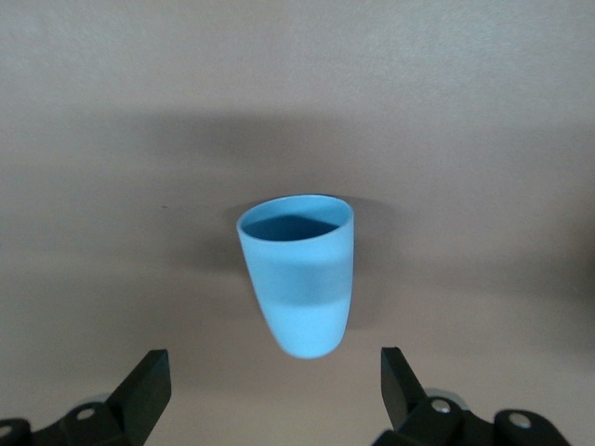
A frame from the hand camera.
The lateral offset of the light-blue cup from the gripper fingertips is 0.7 cm right.
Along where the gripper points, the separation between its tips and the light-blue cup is 7.8 cm.
